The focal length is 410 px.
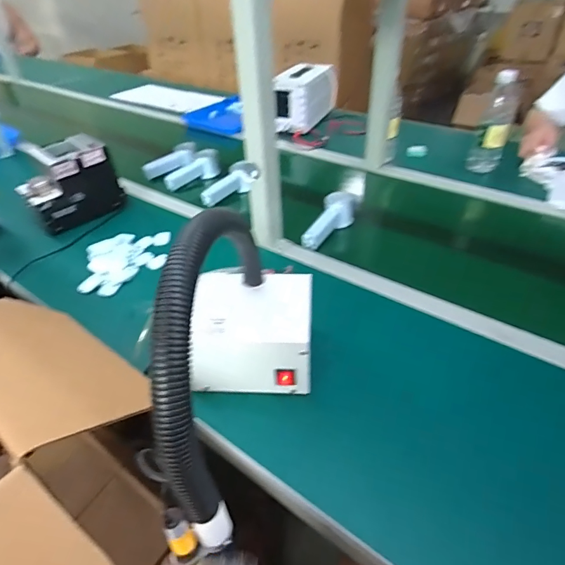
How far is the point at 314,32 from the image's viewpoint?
197.6 centimetres

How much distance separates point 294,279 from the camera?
560 mm

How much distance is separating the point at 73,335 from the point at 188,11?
8.060 ft

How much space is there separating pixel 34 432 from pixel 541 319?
1.346 meters

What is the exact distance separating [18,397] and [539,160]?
1.169m

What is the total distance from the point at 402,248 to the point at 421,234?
0.228 feet

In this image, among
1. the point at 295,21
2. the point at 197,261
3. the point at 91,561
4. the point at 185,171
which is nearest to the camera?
the point at 197,261

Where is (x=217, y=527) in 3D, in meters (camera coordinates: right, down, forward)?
(-0.054, 0.202, 0.336)

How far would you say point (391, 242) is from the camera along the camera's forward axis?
1.241m

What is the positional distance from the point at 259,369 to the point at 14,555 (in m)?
0.292

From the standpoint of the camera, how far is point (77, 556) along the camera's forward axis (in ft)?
1.130

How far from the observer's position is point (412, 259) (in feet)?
4.026

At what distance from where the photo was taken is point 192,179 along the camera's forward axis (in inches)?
42.04

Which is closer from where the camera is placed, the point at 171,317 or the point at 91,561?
the point at 171,317

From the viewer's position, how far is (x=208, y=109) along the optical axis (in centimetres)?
153.1

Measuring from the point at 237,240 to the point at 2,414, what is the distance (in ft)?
0.995

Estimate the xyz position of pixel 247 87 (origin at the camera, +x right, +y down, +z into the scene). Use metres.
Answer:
(-0.054, -0.304, 0.637)

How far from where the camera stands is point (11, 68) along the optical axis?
2209 mm

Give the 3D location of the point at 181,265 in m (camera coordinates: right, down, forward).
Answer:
(-0.074, -0.013, 0.300)

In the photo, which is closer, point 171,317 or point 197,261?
point 171,317

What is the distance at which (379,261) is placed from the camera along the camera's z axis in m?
1.269

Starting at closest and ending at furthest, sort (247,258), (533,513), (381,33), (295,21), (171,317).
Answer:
(171,317), (247,258), (533,513), (381,33), (295,21)

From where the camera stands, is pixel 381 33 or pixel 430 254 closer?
pixel 381 33
